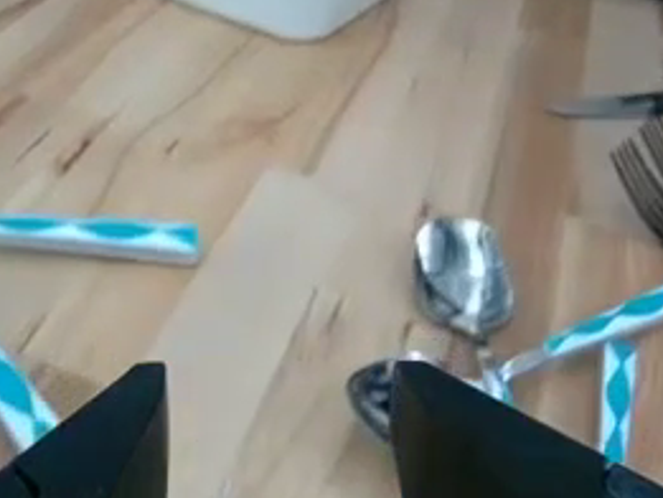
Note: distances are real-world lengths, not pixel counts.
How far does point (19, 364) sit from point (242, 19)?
0.277 meters

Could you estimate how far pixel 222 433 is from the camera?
0.850ft

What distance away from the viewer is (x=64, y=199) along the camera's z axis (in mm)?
333

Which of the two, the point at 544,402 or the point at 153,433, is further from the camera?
the point at 544,402

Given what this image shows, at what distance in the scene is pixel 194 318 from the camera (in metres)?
0.295

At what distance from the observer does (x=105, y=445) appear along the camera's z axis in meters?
0.077

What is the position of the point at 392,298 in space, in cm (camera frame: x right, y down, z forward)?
(2.2, 1.9, 32.3)

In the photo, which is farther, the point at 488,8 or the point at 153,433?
the point at 488,8

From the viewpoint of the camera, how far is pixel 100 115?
385 mm

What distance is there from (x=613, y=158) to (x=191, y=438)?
0.272 meters

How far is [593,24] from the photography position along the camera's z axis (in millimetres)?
557

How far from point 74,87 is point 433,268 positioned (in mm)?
206

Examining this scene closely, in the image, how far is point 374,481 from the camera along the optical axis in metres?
0.257

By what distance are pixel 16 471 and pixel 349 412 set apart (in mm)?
211

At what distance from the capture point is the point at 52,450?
0.075 metres

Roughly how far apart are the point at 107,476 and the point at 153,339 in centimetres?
21.9

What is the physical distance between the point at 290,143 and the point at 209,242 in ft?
0.283

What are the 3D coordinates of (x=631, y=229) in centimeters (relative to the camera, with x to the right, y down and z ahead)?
(12.9, -0.8, 38.6)

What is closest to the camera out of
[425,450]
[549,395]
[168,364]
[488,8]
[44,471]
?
[44,471]

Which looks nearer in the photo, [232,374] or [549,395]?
[232,374]

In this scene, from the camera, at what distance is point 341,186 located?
1.224 ft

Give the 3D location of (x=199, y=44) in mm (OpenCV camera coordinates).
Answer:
(-74, -114, 454)

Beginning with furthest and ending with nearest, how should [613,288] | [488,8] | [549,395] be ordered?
1. [488,8]
2. [613,288]
3. [549,395]
